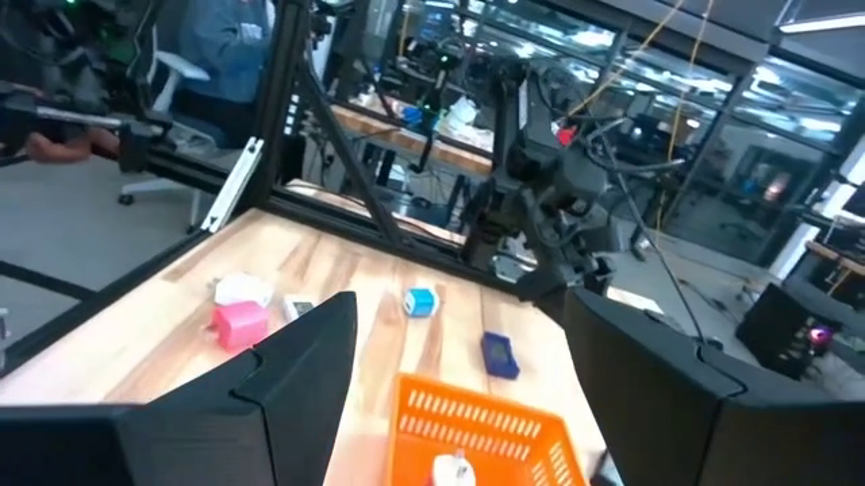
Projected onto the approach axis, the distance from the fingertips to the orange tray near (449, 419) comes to 20.1 centimetres.
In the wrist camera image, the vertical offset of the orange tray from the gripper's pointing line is 22.1 centimetres down.
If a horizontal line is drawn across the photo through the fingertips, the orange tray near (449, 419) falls below it.
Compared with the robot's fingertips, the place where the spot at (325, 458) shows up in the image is lower.
